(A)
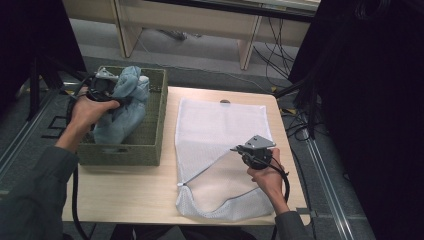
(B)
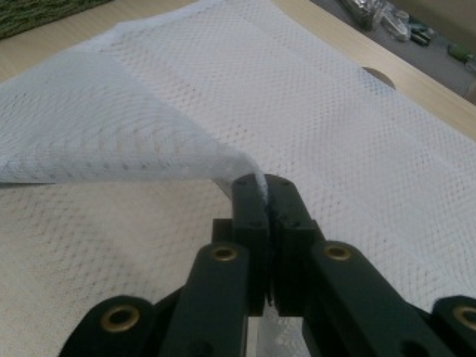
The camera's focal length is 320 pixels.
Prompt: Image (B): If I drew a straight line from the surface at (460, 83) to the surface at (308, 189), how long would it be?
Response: Somewhere around 2229 mm.

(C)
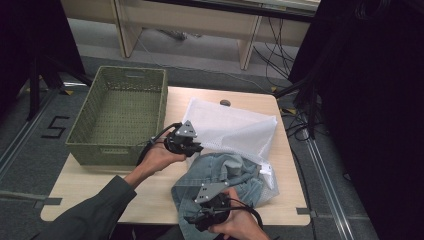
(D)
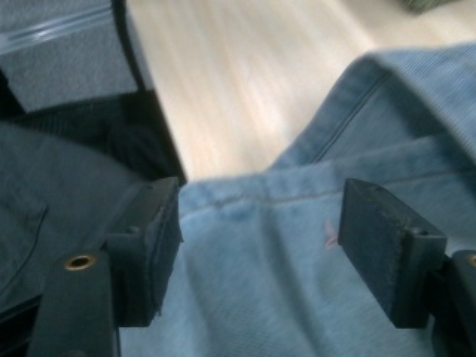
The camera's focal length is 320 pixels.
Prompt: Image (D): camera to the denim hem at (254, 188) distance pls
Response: The depth is 170 mm.

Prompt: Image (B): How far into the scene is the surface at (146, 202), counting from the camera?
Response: The surface at (146, 202) sits about 211 mm away.

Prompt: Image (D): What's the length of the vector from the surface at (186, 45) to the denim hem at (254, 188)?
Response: Roughly 118 mm.

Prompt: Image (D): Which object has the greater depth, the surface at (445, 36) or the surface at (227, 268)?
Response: The surface at (445, 36) is further.

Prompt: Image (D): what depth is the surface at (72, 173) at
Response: The camera is 185 mm from the surface at (72, 173).

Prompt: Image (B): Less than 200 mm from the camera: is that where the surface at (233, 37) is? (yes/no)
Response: No

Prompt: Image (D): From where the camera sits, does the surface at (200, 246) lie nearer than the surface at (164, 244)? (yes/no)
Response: No

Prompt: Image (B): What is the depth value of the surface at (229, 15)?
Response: Its depth is about 364 mm.

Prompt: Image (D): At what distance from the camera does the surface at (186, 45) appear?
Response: It's about 222 mm away.

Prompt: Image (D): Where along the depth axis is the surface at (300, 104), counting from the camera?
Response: It's about 198 mm away.

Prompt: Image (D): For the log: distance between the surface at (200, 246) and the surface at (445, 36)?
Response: Approximately 209 mm.

